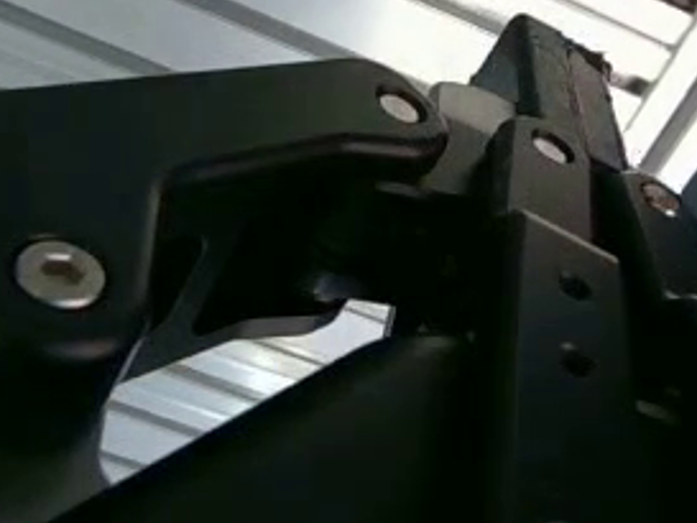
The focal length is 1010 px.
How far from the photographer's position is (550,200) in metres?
0.109

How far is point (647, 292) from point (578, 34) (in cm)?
28.6

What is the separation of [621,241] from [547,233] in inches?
0.91

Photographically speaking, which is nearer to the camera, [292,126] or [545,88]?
[292,126]

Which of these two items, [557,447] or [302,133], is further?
[302,133]

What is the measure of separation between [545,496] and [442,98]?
0.071 meters

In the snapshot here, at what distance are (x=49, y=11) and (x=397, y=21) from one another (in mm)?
136

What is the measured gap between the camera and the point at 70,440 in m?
0.077

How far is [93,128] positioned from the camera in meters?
0.089

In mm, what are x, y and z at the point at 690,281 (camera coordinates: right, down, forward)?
(38, 2, 110)

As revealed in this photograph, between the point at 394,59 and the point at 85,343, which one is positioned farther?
the point at 394,59

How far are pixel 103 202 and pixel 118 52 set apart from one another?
343mm

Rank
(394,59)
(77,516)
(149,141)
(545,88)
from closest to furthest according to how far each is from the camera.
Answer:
(77,516)
(149,141)
(545,88)
(394,59)

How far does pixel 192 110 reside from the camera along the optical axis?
0.097 meters

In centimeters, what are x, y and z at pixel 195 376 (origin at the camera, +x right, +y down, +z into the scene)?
(-7.0, 5.2, 49.6)

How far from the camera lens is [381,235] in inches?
4.33

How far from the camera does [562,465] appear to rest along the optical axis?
72 millimetres

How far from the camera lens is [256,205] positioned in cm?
10.0

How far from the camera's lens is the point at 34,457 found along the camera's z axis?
0.076 metres

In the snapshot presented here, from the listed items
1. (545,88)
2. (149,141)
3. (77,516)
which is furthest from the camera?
(545,88)

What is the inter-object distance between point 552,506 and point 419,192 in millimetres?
47

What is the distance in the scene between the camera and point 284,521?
0.069 meters

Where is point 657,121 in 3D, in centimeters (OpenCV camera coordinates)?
(12.3, -5.6, 39.0)
